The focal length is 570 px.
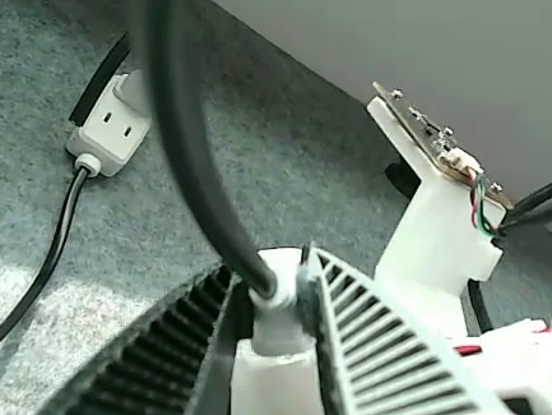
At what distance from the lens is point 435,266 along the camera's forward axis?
16.4 cm

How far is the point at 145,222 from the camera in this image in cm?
30.8

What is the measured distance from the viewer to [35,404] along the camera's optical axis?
23.2 centimetres

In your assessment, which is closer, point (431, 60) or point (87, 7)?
point (87, 7)

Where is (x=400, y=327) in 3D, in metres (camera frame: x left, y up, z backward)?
(-0.023, -0.022, -0.104)

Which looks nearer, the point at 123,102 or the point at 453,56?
the point at 123,102

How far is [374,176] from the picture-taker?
48.3cm

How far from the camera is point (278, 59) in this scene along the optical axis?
1.542ft

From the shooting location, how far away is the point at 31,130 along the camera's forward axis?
0.947ft

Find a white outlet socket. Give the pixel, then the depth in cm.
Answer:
(115, 127), 29.6 cm

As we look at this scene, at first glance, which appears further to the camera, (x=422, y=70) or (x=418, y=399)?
(x=422, y=70)

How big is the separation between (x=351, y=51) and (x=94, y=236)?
27.6cm

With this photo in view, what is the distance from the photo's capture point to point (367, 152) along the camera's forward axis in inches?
19.46

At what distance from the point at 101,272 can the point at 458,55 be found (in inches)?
13.57

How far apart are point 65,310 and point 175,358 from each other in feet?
0.585

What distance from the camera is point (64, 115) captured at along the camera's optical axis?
0.306 meters

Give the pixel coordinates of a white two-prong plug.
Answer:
(272, 328)

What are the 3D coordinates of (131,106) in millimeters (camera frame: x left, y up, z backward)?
(75, 53, -301)

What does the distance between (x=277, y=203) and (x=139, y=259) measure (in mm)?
118
